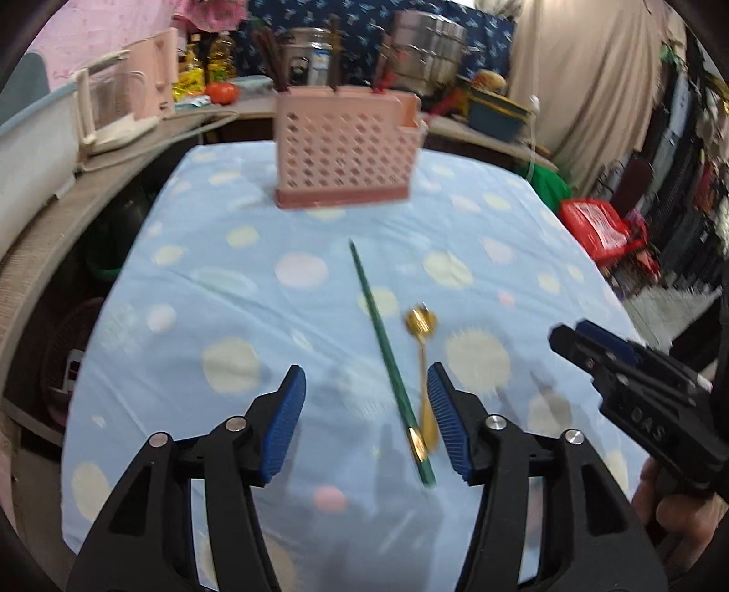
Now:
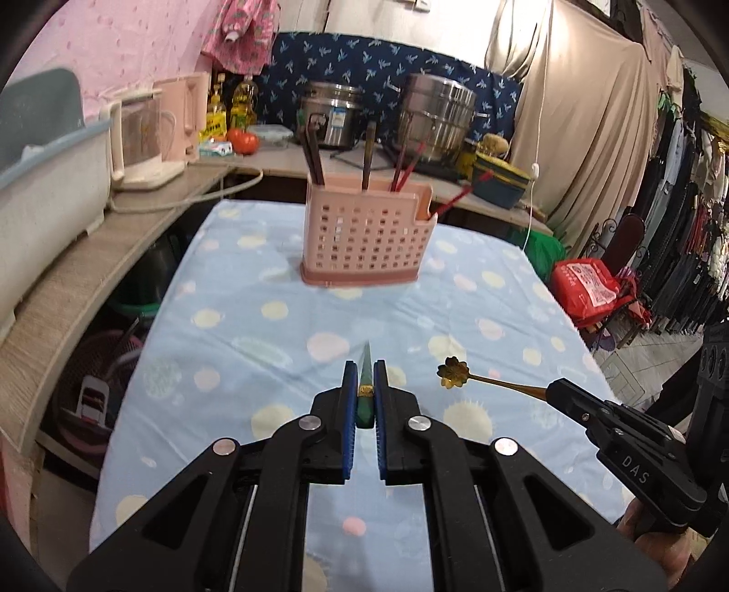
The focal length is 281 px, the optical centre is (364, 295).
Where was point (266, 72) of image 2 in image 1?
[243, 28]
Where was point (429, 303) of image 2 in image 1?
[424, 221]
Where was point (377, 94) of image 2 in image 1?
[361, 37]
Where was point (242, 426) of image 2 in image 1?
[194, 367]
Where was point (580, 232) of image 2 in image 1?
[585, 175]
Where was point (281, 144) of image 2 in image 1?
[262, 91]
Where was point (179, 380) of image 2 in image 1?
[132, 323]
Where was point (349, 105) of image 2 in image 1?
[331, 47]
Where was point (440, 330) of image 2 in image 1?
[438, 248]
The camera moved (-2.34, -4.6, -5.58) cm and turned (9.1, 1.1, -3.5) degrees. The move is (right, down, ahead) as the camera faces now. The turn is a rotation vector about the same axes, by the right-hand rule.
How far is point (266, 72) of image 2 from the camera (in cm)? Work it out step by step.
Same point in image 1: (243, 28)
Lens distortion: too large to triangulate
Depth by eye ≈ 90.6 cm
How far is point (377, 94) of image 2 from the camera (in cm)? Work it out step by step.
Same point in image 1: (361, 37)
Lens distortion: too large to triangulate
Depth by eye ≈ 101.9 cm
